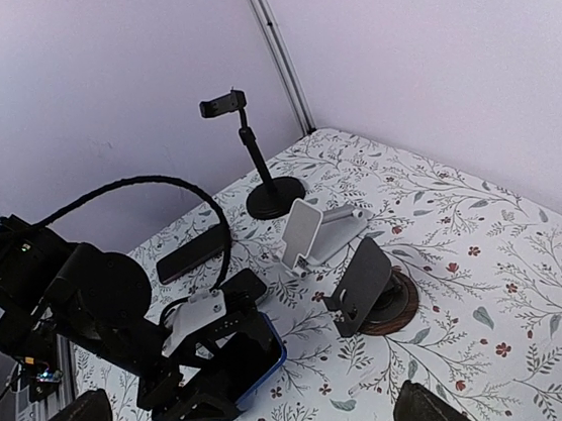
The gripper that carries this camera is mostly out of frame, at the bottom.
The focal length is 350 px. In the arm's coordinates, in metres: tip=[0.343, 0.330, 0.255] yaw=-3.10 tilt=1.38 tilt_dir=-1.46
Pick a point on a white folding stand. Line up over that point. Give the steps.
White folding stand: pixel (312, 232)
Going straight down, the gripper lands: below the picture
Offset right in the picture: about 0.016 m
Offset up in the picture: about 0.312 m
Picture right, in the arm's axes = (cos(yaw), sin(yaw)) = (cos(-3.10), sin(-3.10)) = (-0.999, -0.042)
Picture up, in the arm's axes = (-sin(yaw), cos(yaw)) = (0.042, -0.999)
Move = offset right * picture right + offset up * picture up = 0.016 * (-0.999, -0.042) + 0.312 * (0.042, -0.999) = (-0.003, -0.312) m
New position = tip + move = (0.343, 0.330) + (-0.003, -0.312) = (0.340, 0.018) m
Distance to move = sqrt((-0.003)^2 + (-0.312)^2) = 0.312 m
Already lined up (within 0.02 m)? 0.312 >= 0.02, so no
